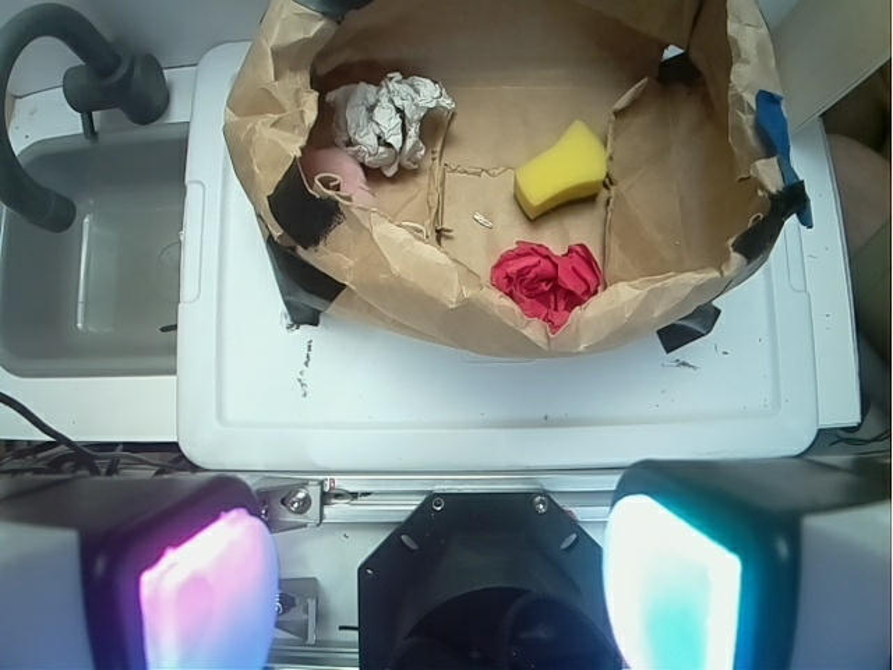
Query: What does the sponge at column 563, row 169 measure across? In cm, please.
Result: 3.6 centimeters.
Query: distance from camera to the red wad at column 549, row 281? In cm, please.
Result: 25.4 centimeters.
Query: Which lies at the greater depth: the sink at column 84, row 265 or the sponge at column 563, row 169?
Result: The sink.
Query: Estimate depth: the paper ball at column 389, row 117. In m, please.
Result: 0.258 meters.
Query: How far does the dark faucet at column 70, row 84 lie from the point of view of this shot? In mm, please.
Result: 287 millimeters.
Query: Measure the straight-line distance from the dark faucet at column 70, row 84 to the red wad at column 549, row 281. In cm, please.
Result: 34.4 centimeters.
